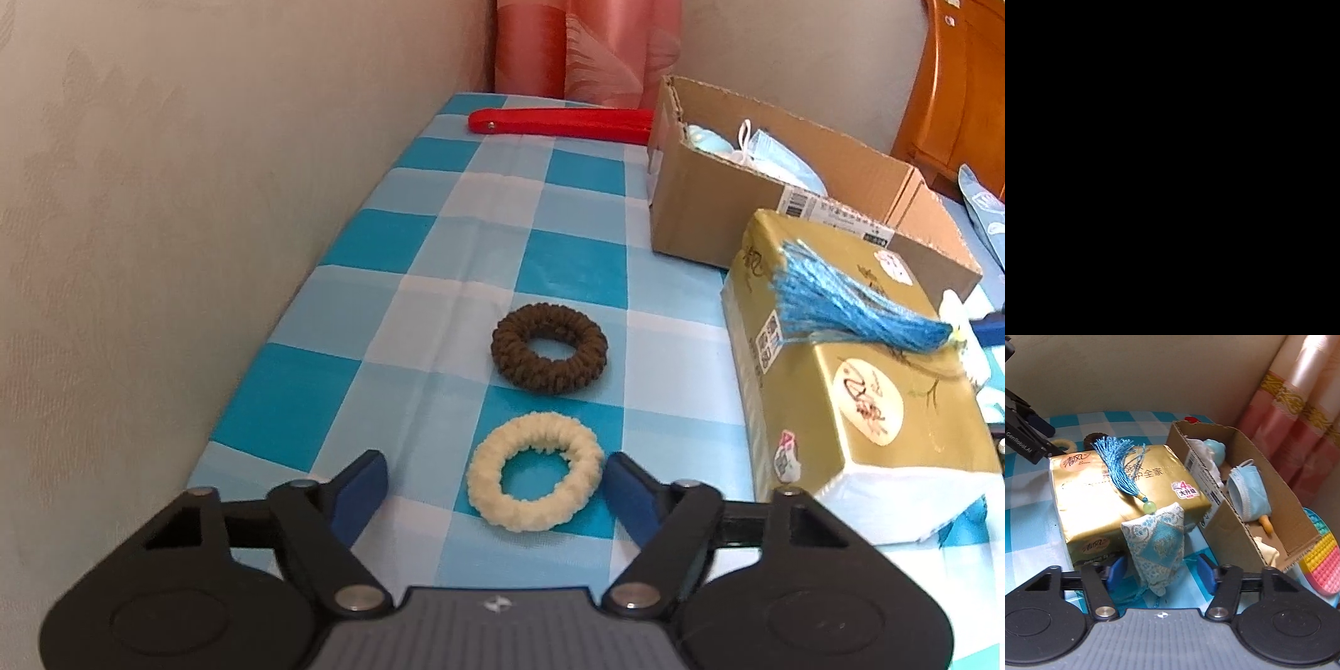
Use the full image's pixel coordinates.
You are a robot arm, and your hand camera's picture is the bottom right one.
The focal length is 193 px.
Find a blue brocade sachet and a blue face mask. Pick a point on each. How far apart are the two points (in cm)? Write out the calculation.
Blue brocade sachet: at (1156, 543), depth ≈ 13.4 cm
Blue face mask: at (1247, 492), depth ≈ 25.1 cm
Offset in the image plane ≈ 13.2 cm
Depth offset = 25.1 − 13.4 = 11.7 cm
Distance = √(offset in the image plane² + depth offset²) = √(13.2² + 11.7²) = 17.6 cm
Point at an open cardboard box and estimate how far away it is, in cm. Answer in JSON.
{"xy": [1285, 489], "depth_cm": 23.5}
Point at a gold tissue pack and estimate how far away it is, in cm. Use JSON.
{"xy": [1117, 500], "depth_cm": 14.5}
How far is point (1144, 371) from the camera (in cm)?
31.1
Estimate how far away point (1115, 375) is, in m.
0.294
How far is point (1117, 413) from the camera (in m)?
0.355
